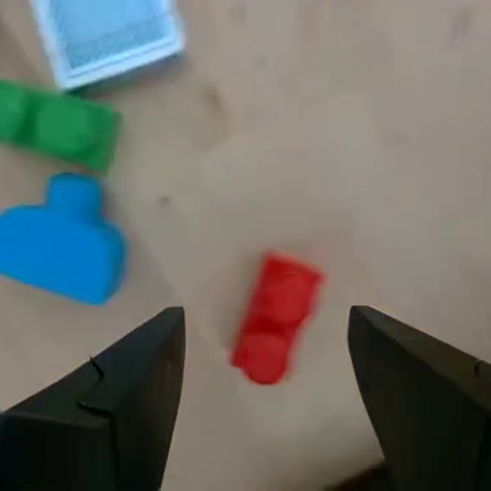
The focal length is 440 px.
Q: Suppose the frame gets spun around a half turn. Would the red block near [289, 281] then be to the left or right of the blue block near [55, 247]?
A: Left
Q: Which half, bottom or top, does the blue block near [55, 247] occupy after the frame is given a three-quarter turn anticlockwise?
A: Top
